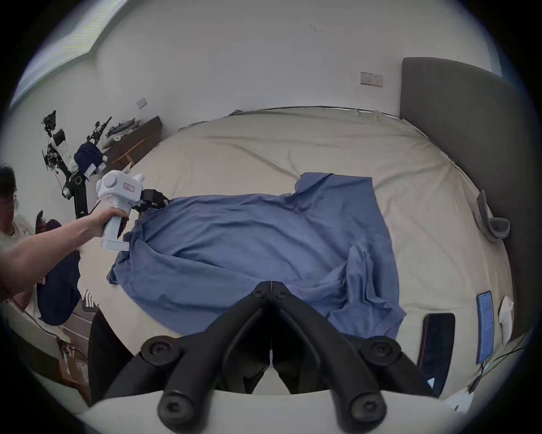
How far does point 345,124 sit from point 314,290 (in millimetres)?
773

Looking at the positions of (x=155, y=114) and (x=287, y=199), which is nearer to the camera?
(x=287, y=199)

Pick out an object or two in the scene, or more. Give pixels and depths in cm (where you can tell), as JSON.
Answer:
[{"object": "wall socket", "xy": [371, 79]}, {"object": "tan fitted sheet", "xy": [294, 141], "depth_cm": 56.6}, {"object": "grey padded headboard", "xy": [457, 117]}]

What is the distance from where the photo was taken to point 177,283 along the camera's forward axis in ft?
0.814

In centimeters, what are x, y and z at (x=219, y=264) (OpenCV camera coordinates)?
(-9.2, 8.5, 27.1)

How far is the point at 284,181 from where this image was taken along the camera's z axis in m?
0.404

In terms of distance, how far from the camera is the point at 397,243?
23.8 centimetres

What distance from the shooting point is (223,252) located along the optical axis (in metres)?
0.290

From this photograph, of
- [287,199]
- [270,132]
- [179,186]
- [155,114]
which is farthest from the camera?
[155,114]

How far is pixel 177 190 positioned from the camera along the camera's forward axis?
48.6 centimetres

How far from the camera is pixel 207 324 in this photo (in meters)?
0.199

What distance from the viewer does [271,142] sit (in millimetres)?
587

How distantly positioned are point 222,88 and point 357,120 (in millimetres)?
1075

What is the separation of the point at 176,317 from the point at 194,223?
215mm

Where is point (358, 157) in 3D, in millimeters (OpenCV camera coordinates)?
(276, -189, 438)

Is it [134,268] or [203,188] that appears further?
[203,188]

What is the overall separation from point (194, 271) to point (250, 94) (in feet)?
4.341

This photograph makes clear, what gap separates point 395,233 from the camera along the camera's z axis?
25.2 centimetres
